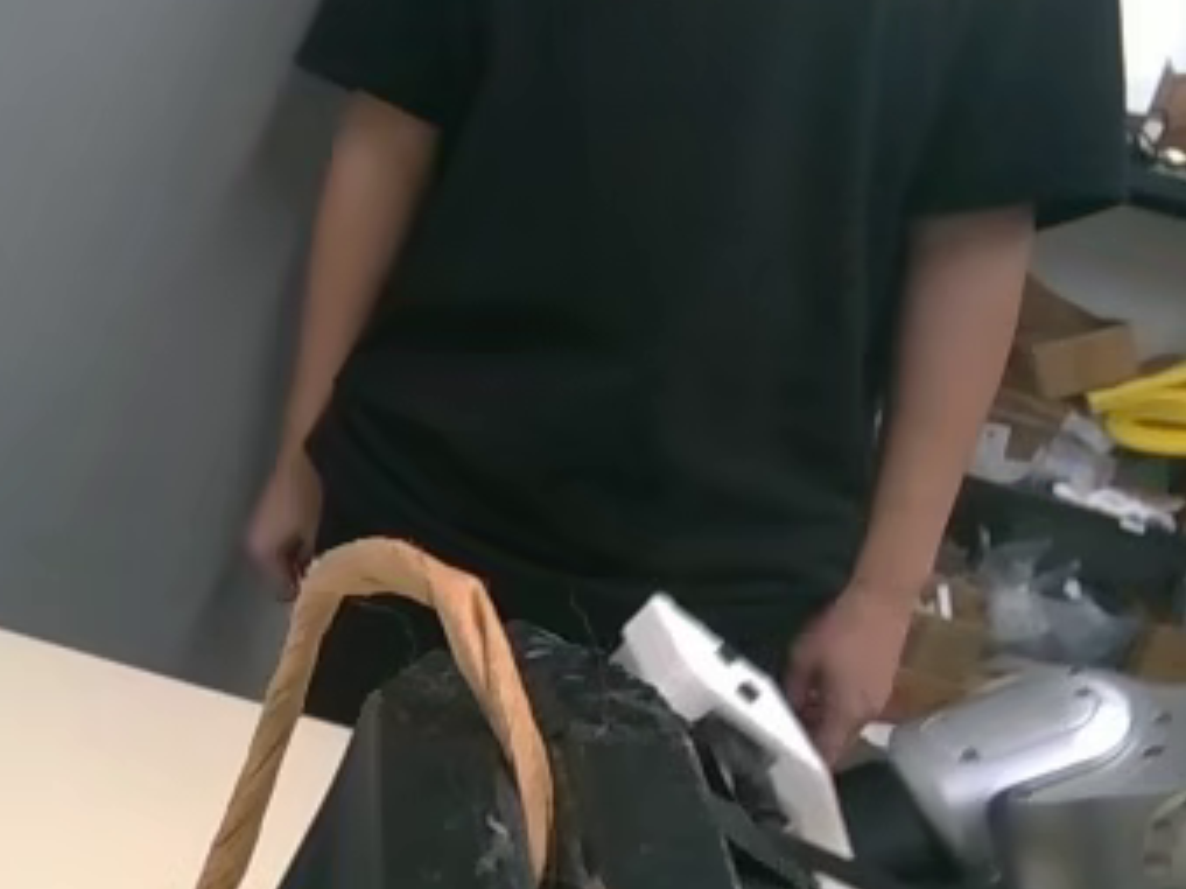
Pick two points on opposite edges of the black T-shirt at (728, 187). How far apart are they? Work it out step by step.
Actual size ≈ 43.4 cm
Edge pixels: (435, 187), (1121, 187)
Apparent size = 1121 - 435 = 686 px
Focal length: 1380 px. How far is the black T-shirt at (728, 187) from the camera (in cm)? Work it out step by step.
Distance = focal length × actual size / apparent size = 1380 × 43.4 / 686 = 87.3 cm
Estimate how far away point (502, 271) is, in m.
0.886
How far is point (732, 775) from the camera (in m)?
0.334
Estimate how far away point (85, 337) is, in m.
0.896
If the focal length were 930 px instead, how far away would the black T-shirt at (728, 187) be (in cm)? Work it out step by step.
Distance = focal length × actual size / apparent size = 930 × 43.4 / 686 = 58.8 cm
